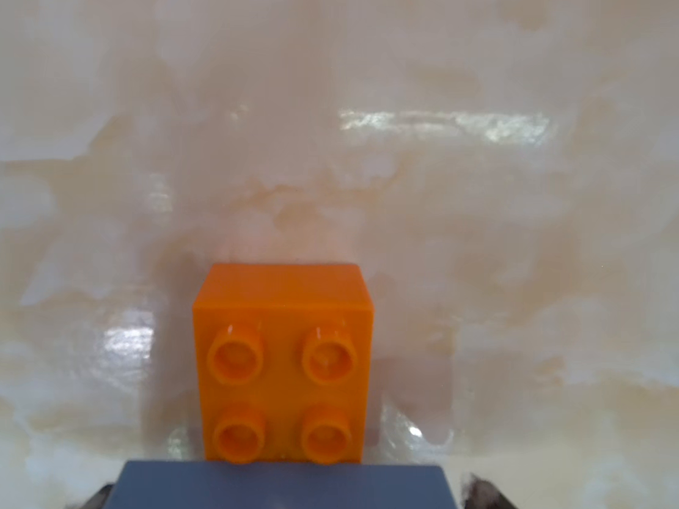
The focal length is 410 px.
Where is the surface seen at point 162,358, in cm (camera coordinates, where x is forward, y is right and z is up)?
(9.2, -4.2, -2.3)

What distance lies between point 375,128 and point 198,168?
36 mm

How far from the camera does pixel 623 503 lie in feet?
0.400

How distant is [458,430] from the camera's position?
0.354ft

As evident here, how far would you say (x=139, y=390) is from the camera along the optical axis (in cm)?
9.3

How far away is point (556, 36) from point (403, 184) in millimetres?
36

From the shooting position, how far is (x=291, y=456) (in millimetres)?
78

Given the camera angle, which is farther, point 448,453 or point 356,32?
point 448,453

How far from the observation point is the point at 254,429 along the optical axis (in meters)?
0.071

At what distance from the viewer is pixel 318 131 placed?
82mm

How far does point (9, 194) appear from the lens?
7.7cm

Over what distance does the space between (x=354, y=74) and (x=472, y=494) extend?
101 mm

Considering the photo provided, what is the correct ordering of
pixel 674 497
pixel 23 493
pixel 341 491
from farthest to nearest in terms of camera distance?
pixel 674 497 → pixel 23 493 → pixel 341 491

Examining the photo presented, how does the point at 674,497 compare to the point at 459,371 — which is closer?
the point at 459,371

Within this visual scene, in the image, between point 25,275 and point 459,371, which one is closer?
point 25,275

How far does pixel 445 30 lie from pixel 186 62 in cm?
4.8

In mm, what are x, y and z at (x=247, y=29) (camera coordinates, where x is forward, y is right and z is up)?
(76, -17, 38)

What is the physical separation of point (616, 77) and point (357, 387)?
7.3 centimetres

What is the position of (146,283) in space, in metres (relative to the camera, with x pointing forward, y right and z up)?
(0.086, -0.043, -0.006)

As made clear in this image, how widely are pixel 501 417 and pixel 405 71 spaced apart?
3.16 inches

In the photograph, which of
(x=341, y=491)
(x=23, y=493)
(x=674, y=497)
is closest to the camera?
(x=341, y=491)

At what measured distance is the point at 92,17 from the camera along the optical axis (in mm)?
71

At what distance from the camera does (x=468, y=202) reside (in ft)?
0.297
